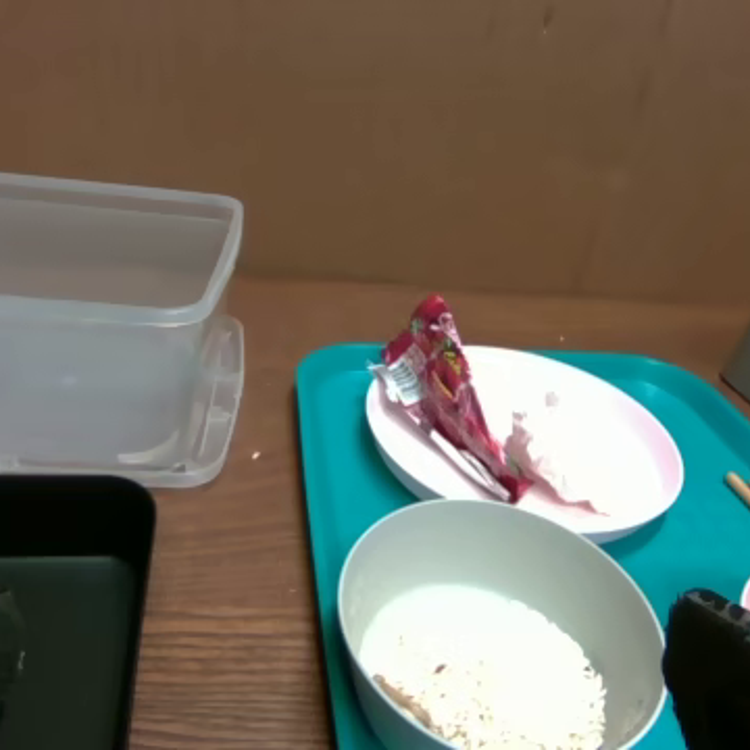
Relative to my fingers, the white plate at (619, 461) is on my right.
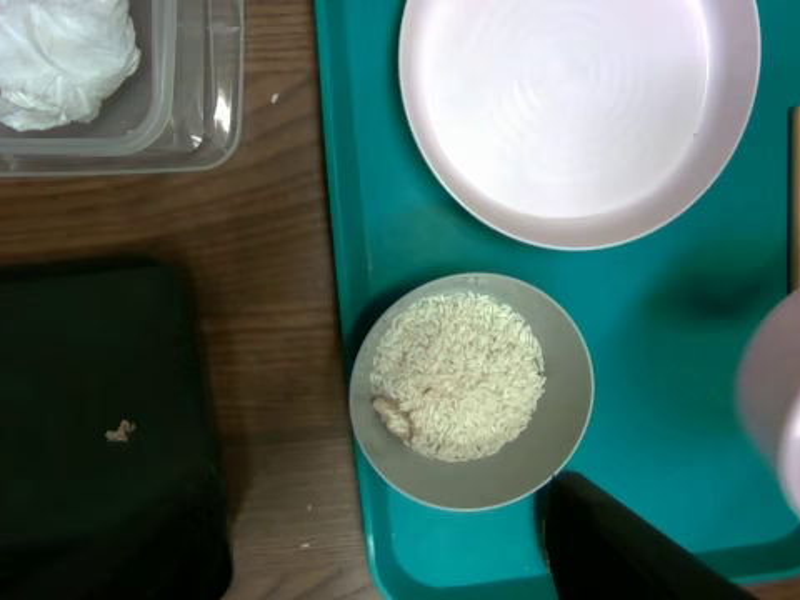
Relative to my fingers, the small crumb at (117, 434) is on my left.
